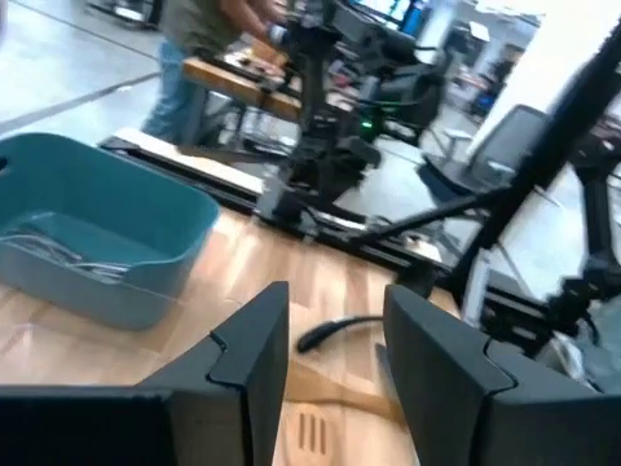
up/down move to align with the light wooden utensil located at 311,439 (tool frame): down: 12.0 in
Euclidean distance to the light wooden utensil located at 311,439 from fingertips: 15.5 in
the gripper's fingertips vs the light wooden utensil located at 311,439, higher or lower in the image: higher
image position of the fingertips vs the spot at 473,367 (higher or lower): higher
